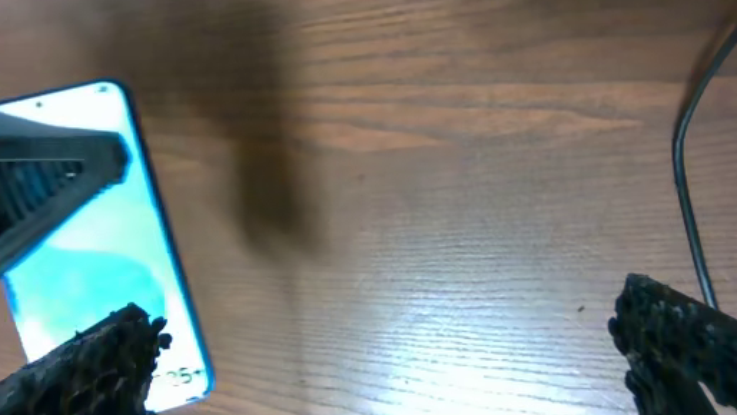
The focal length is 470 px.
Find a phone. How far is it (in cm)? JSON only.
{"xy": [105, 262], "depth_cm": 21.2}
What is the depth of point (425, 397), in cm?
28.3
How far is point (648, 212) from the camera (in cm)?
24.3
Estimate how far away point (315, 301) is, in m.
0.311
